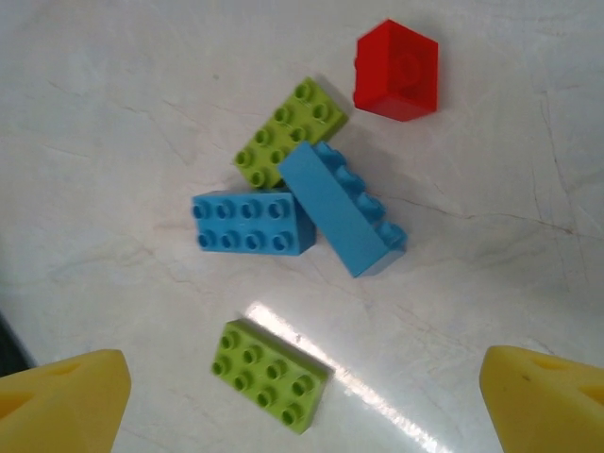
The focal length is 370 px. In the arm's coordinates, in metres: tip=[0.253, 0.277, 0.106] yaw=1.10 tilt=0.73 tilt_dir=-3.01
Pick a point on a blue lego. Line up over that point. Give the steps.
Blue lego: at (330, 192)
Where the gripper would land: (391, 323)
Gap right in the picture ≈ -0.016 m
Gap up in the picture ≈ 0.058 m
Picture right, in the arm's axes = (cos(yaw), sin(yaw)) = (cos(1.10), sin(1.10)) = (0.454, 0.891)
Picture up, in the arm's axes = (-sin(yaw), cos(yaw)) = (-0.891, 0.454)
Move = gap right * picture right + gap up * picture up = -0.016 * (0.454, 0.891) + 0.058 * (-0.891, 0.454) = (-0.059, 0.012) m
Goal = tip + move = (0.253, 0.277) + (-0.059, 0.012) = (0.194, 0.289) m
Distance to move = sqrt((-0.059)^2 + 0.012^2) = 0.060 m
Lined up before moving (within 0.02 m)? 0.060 >= 0.02, so no
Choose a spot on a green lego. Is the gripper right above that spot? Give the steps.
Green lego: at (309, 117)
Where the gripper would land: (391, 323)
Gap right in the picture ≈ -0.035 m
Gap up in the picture ≈ 0.104 m
Picture right, in the arm's axes = (cos(yaw), sin(yaw)) = (cos(1.10), sin(1.10)) = (0.454, 0.891)
Picture up, in the arm's axes = (-sin(yaw), cos(yaw)) = (-0.891, 0.454)
Move = gap right * picture right + gap up * picture up = -0.035 * (0.454, 0.891) + 0.104 * (-0.891, 0.454) = (-0.109, 0.016) m
Goal = tip + move = (0.253, 0.277) + (-0.109, 0.016) = (0.144, 0.293) m
Distance to move = sqrt((-0.109)^2 + 0.016^2) = 0.110 m
Lined up (within 0.02 m)? 0.110 >= 0.02, so no
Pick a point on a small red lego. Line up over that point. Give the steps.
Small red lego: at (397, 58)
Where the gripper would land: (391, 323)
Gap right in the picture ≈ 0.015 m
Gap up in the picture ≈ 0.111 m
Picture right, in the arm's axes = (cos(yaw), sin(yaw)) = (cos(1.10), sin(1.10)) = (0.454, 0.891)
Picture up, in the arm's axes = (-sin(yaw), cos(yaw)) = (-0.891, 0.454)
Move = gap right * picture right + gap up * picture up = 0.015 * (0.454, 0.891) + 0.111 * (-0.891, 0.454) = (-0.092, 0.064) m
Goal = tip + move = (0.253, 0.277) + (-0.092, 0.064) = (0.161, 0.341) m
Distance to move = sqrt((-0.092)^2 + 0.064^2) = 0.112 m
Lined up before moving (within 0.02 m)? 0.112 >= 0.02, so no
